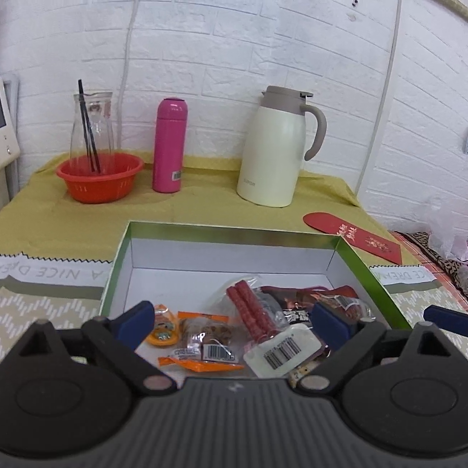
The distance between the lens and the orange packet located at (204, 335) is 20.7 cm.
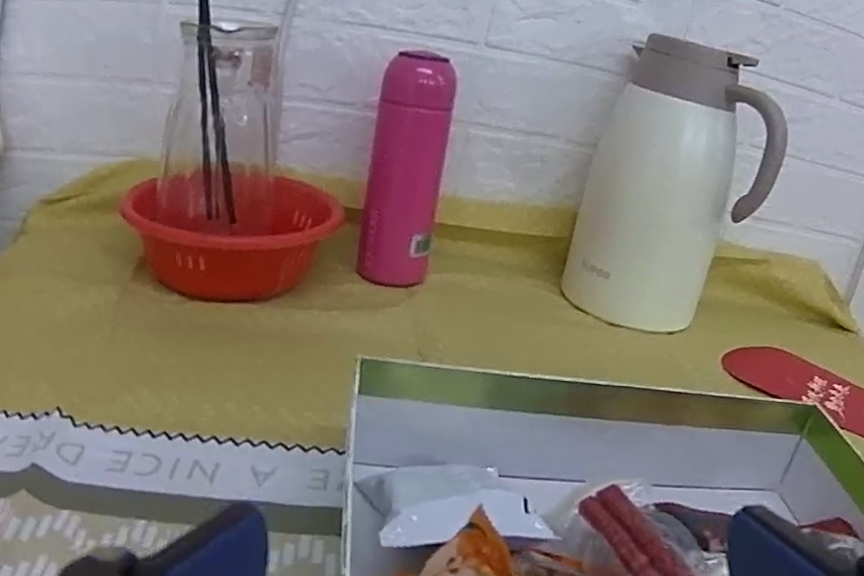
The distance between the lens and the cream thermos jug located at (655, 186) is 61.4 cm.
